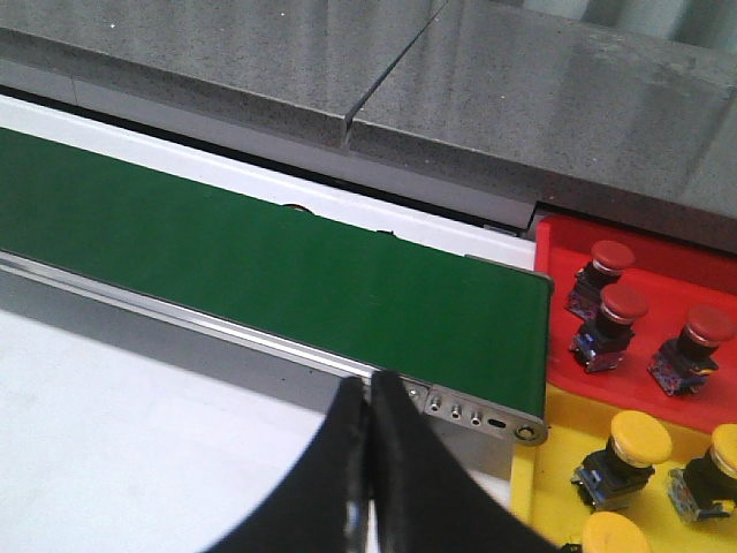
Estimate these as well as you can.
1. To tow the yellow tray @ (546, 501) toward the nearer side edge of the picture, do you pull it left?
No.
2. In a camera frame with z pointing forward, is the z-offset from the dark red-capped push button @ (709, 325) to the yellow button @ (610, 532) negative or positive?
Negative.
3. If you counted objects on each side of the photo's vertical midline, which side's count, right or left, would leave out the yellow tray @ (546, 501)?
Left.
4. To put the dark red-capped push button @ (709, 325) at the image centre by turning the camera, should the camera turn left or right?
Right.
